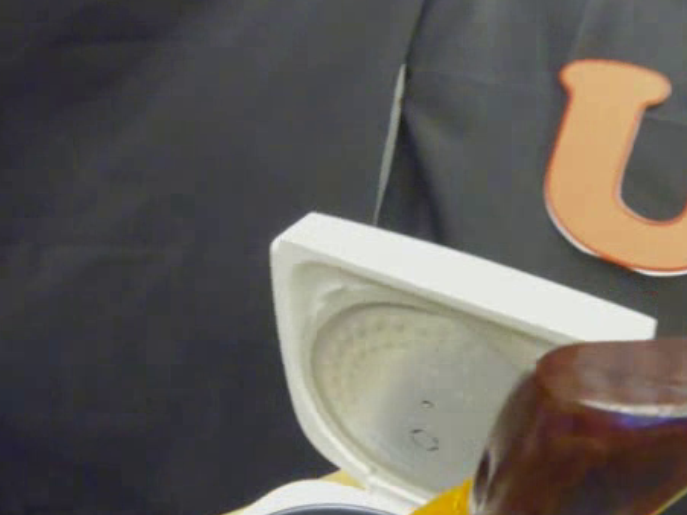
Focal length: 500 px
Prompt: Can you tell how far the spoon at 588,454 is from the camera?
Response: Approximately 51 mm.

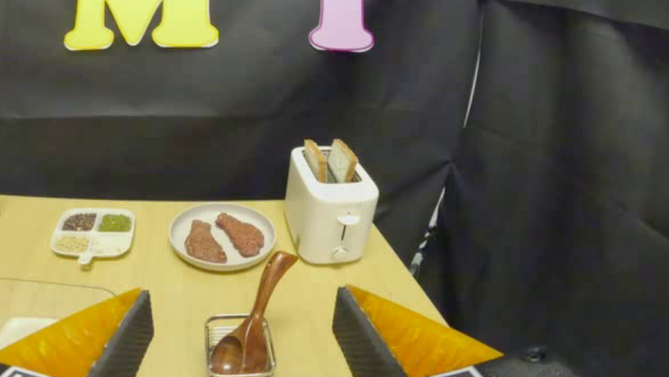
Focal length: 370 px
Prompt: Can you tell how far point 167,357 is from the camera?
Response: Approximately 411 mm.

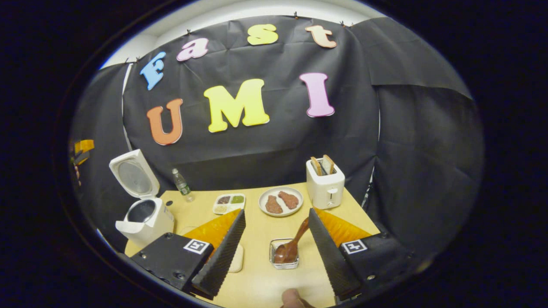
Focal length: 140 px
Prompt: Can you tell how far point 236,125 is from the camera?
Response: Approximately 754 mm.

